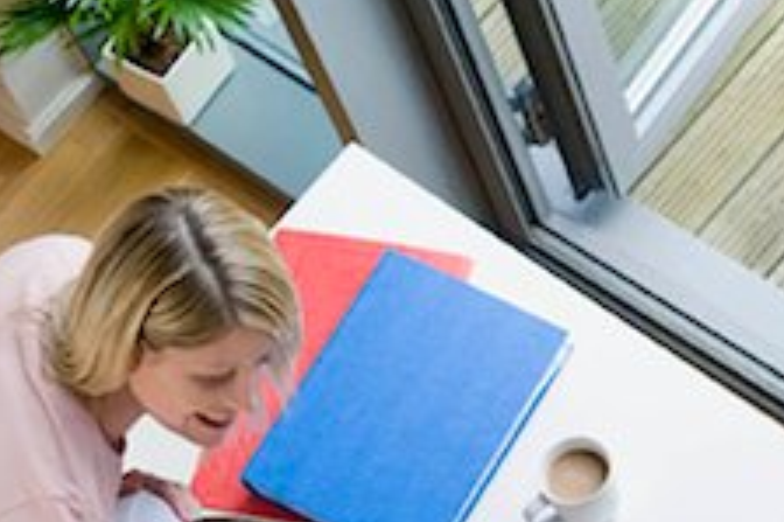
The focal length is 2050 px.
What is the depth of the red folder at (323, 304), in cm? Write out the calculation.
Opposite edges: (376, 242), (281, 519)
Physical span ≈ 29.0 cm
Apparent span = √((376 - 281)² + (519 - 242)²) = 293 px
Distance from the camera = focal length × physical span / apparent span = 2050 × 29.0 / 293 = 202.9 cm
